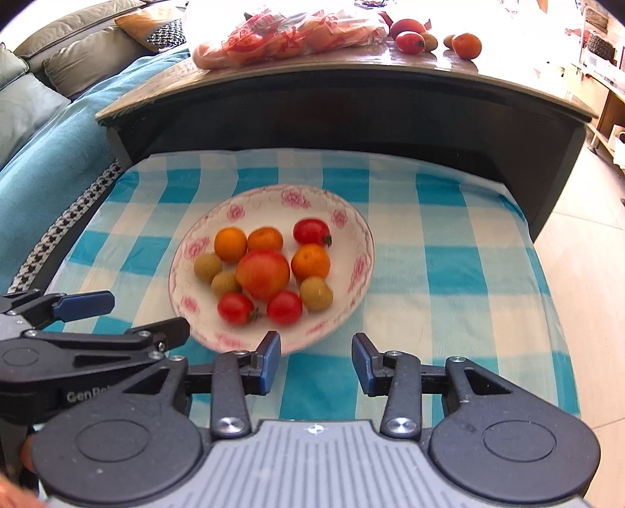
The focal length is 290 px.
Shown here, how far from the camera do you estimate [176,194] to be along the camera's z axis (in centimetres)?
35.7

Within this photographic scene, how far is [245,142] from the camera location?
330 mm

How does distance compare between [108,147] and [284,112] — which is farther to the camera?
[108,147]

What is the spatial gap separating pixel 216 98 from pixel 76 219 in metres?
0.273

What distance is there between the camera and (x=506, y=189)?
0.281 metres

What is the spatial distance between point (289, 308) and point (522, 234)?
25.6cm

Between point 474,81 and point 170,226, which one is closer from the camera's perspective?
point 474,81

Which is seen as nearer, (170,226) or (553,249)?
(170,226)

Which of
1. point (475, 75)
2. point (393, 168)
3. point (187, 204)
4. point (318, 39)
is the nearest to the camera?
point (475, 75)

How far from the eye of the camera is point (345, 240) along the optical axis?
26.5 cm

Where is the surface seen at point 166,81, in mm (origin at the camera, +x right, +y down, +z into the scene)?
(-204, -260, 294)

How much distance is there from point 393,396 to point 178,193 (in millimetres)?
383

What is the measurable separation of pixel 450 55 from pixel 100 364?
0.425 meters

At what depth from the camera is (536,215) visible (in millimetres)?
327

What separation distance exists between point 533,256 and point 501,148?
0.133m

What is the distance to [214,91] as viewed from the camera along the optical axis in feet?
0.846

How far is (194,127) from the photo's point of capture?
1.028 ft

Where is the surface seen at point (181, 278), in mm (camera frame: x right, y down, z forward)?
(-124, 6, 248)

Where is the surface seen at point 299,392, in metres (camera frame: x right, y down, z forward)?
(-0.013, 0.091, 0.207)

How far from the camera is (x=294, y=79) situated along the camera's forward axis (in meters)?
0.242

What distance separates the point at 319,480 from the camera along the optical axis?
42 mm

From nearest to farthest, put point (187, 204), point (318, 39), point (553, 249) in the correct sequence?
point (318, 39)
point (187, 204)
point (553, 249)

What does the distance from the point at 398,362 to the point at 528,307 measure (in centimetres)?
20.3
